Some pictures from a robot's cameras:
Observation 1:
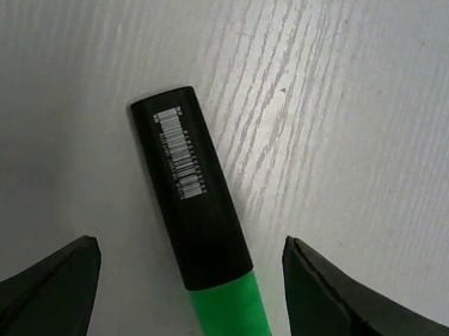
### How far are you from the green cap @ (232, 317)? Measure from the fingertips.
4.4 cm

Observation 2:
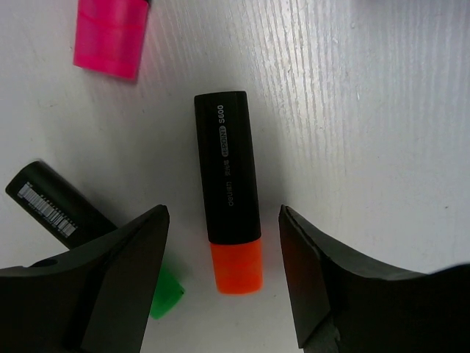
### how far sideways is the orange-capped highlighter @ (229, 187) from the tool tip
0.4 cm to the right

